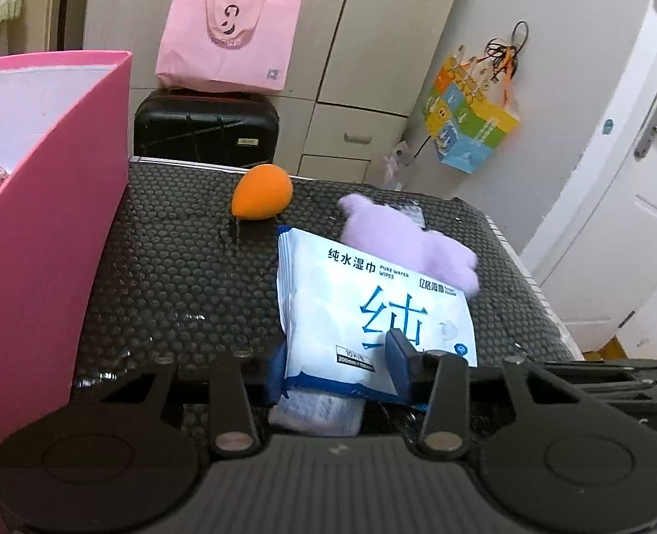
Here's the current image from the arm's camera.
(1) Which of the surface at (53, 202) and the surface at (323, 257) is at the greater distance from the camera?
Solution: The surface at (323, 257)
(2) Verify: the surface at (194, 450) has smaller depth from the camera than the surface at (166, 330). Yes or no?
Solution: Yes
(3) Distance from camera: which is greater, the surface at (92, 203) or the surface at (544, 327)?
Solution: The surface at (544, 327)
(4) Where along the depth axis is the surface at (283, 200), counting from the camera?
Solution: 26.6cm
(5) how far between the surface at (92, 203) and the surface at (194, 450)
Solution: 17.6cm
